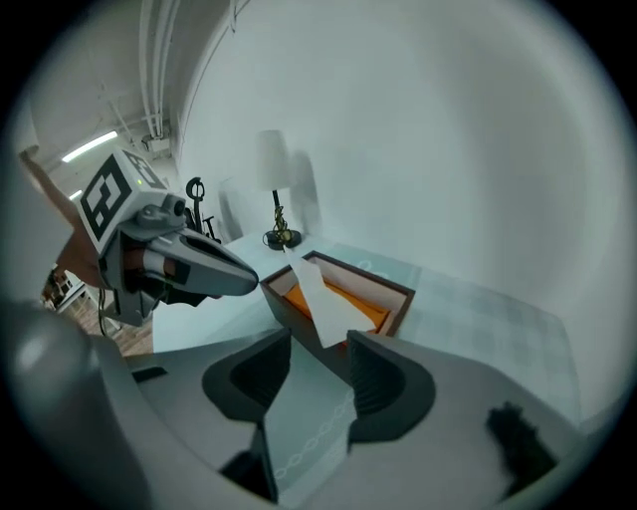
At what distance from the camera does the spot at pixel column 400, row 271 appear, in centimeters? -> 36.9 cm
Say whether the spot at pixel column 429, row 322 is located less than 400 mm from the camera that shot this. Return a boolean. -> True
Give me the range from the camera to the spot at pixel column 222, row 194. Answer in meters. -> 1.159 m
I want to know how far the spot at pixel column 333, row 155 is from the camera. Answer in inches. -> 15.7 in
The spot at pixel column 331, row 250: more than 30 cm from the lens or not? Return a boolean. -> True
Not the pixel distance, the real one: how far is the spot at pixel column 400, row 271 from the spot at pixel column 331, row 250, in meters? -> 0.223 m
